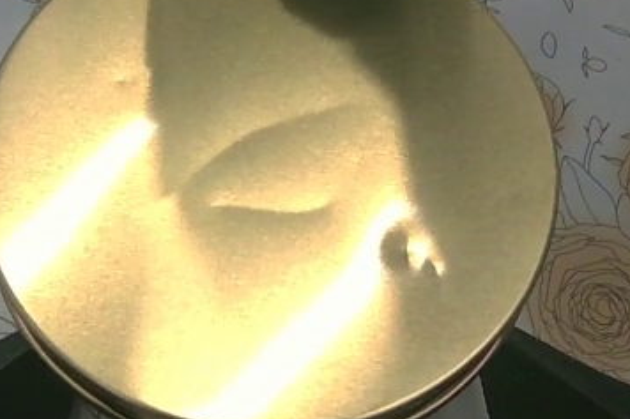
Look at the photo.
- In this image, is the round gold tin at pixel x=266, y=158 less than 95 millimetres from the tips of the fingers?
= yep
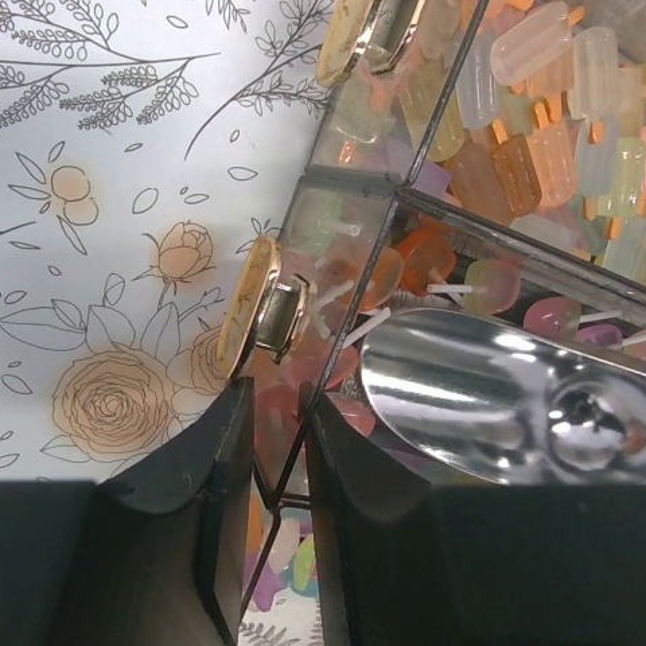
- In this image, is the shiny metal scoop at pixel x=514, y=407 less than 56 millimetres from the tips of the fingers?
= nope
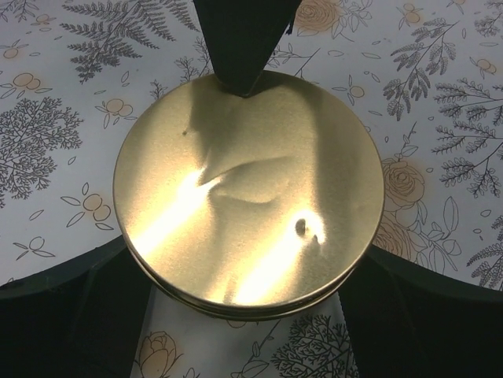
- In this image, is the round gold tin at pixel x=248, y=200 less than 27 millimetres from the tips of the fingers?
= nope
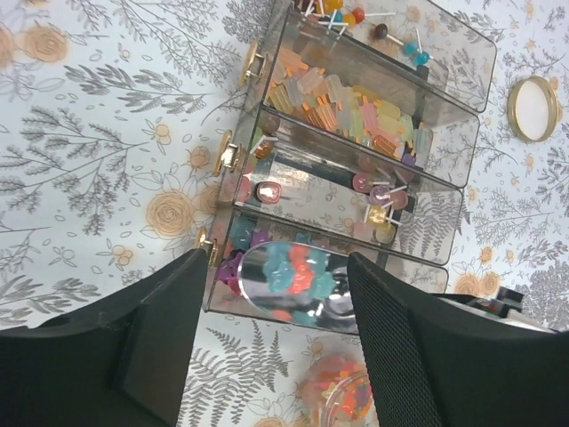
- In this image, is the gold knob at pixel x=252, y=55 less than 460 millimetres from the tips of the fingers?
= yep
